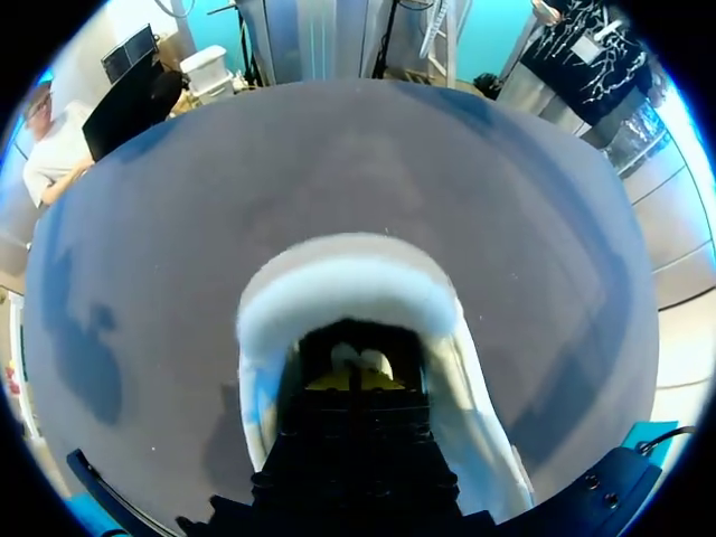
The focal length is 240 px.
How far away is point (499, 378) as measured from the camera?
14.6 centimetres

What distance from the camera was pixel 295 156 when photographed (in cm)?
18.5

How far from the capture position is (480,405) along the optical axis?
0.067m

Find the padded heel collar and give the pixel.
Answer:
(348, 285)

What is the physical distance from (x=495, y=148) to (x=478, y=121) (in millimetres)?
50

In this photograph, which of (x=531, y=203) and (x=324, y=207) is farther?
(x=531, y=203)

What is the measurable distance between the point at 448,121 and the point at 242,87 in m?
1.943

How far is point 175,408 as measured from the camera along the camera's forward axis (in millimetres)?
121

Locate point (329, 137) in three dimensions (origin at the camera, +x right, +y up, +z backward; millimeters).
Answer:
(-25, 128, -194)

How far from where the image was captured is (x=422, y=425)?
0.068 m

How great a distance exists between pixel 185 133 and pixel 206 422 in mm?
304

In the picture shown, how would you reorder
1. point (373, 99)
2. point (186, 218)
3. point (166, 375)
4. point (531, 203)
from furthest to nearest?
point (373, 99) > point (531, 203) > point (186, 218) > point (166, 375)

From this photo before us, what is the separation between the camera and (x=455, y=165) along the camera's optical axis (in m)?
0.197

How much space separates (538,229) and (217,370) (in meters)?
0.309

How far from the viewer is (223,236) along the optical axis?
161mm

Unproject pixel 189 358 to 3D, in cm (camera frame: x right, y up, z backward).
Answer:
(-12.2, -6.2, -13.4)

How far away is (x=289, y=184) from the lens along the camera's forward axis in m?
0.177

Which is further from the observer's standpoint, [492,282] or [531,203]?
[531,203]
